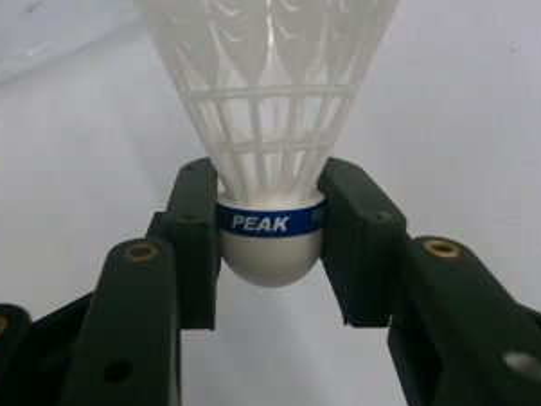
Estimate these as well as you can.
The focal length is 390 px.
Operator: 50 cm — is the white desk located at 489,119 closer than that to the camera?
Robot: Yes.
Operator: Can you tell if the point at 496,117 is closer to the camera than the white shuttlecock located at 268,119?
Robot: No.
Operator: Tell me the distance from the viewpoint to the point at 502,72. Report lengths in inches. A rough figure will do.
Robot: 9 in from the camera.
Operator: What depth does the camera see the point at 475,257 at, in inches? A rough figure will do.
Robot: It's roughly 3 in from the lens.
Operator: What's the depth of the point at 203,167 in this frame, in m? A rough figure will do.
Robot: I'd estimate 0.11 m.
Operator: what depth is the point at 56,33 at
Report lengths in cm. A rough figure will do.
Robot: About 22 cm.
